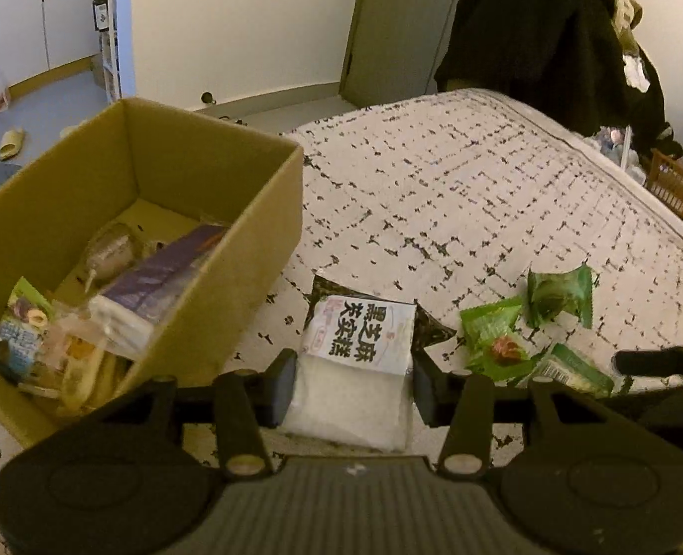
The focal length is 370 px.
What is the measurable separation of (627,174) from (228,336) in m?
0.649

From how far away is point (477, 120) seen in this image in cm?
47.1

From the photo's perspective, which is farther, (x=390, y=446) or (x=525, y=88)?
(x=525, y=88)

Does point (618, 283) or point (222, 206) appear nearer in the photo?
point (222, 206)

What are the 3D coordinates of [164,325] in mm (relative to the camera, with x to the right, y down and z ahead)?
(-63, 17, 121)

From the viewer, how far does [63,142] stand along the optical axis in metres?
0.179

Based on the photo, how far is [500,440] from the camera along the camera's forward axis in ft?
0.637

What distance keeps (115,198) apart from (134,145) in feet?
0.149

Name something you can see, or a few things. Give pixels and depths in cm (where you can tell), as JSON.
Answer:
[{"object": "open cardboard box", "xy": [259, 254], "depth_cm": 19.2}, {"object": "dark coat", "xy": [548, 36], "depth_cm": 45.1}, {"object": "wooden basket", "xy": [677, 184]}, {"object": "white sesame cake packet", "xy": [359, 359], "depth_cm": 13.3}]

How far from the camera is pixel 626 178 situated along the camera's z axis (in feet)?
1.516

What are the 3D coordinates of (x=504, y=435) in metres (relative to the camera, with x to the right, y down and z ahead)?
(0.098, 0.097, 0.196)

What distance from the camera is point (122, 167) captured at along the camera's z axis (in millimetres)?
243

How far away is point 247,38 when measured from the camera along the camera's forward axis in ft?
3.652

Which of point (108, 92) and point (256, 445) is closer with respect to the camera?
point (256, 445)

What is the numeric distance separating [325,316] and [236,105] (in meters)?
1.372

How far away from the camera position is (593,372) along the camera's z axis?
199 mm

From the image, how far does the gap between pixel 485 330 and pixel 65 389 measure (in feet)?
0.812

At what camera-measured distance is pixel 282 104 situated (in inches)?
55.77
